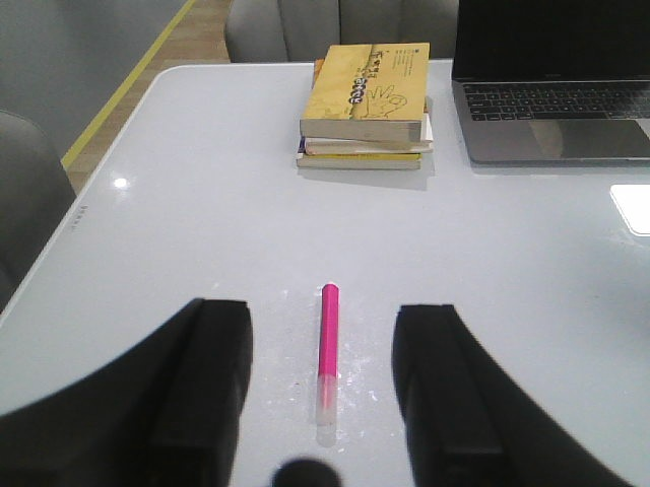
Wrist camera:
> The point at (457, 305) — depth, in mm?
460
> Out of the point at (378, 294) and the point at (246, 218), which is closer in?
point at (378, 294)
> Calculate the distance from the point at (378, 294) to the point at (246, 218). In mm, please.
182
